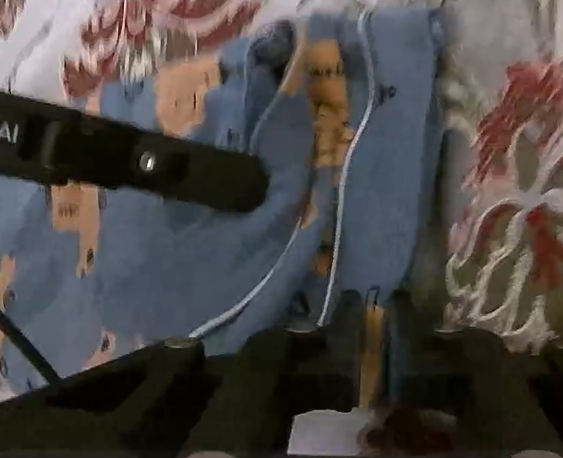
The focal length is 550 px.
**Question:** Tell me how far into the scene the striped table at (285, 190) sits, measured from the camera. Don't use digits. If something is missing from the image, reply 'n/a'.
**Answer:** n/a

**Question:** Any pants in view?
**Answer:** Yes

